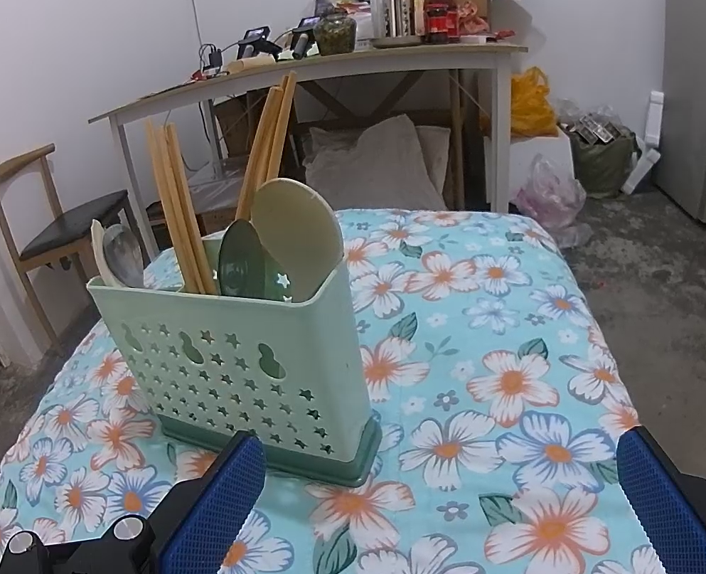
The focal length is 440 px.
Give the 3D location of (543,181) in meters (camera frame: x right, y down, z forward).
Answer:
(0.693, -0.407, 1.485)

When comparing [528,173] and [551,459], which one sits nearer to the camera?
[551,459]

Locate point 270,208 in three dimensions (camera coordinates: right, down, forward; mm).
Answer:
(-42, -39, 217)

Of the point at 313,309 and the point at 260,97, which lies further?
the point at 260,97

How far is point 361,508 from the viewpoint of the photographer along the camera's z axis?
0.24m

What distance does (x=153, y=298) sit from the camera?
23.2 cm

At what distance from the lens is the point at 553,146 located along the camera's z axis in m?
1.60

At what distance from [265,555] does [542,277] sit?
1.148 ft

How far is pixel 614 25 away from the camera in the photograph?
156.1 centimetres

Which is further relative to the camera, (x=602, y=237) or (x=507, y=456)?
(x=602, y=237)

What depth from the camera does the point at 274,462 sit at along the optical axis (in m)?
0.28

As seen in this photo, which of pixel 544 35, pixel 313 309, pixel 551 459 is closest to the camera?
pixel 313 309

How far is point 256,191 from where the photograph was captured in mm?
220

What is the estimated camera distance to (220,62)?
5.026ft

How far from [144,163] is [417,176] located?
136.7cm

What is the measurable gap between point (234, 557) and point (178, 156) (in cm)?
25.7

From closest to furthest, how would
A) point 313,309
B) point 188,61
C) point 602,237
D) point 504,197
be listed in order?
point 313,309 → point 504,197 → point 602,237 → point 188,61

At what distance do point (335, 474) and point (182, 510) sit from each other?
0.21 metres

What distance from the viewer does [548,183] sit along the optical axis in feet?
4.87

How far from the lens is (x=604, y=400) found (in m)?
0.27

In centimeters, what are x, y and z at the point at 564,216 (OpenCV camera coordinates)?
(76.5, -27.0, 145.6)

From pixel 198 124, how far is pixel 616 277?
2013 millimetres

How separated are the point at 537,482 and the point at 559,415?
5.7cm
